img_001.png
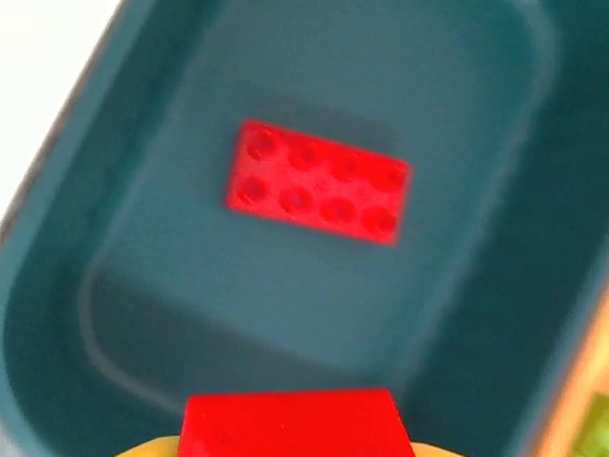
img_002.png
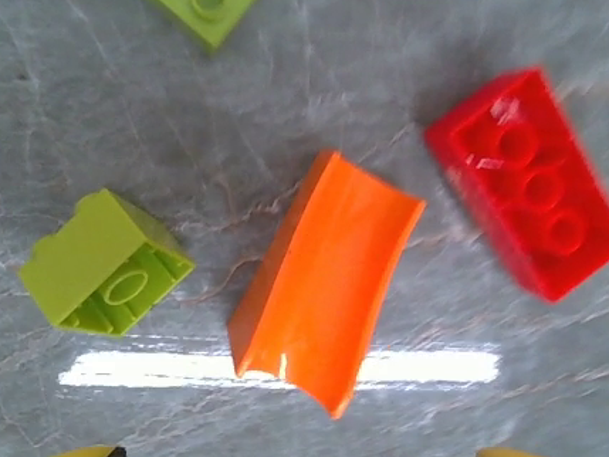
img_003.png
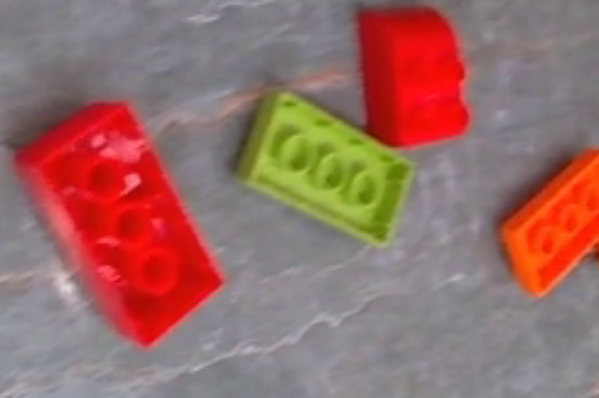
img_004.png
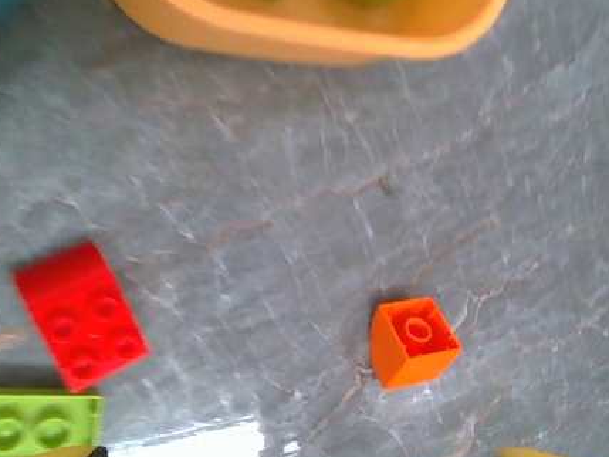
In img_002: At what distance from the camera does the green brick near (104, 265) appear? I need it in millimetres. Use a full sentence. The distance between the camera and the green brick near (104, 265) comes out to 133 mm.
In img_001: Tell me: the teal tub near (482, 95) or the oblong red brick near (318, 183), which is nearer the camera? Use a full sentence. Of the teal tub near (482, 95) and the oblong red brick near (318, 183), nearest the camera position is the oblong red brick.
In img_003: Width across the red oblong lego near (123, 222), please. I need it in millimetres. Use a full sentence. The width across the red oblong lego near (123, 222) works out to 35 mm.
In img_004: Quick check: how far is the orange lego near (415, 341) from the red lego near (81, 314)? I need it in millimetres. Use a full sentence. A string stretched from the orange lego near (415, 341) to the red lego near (81, 314) would measure 148 mm.
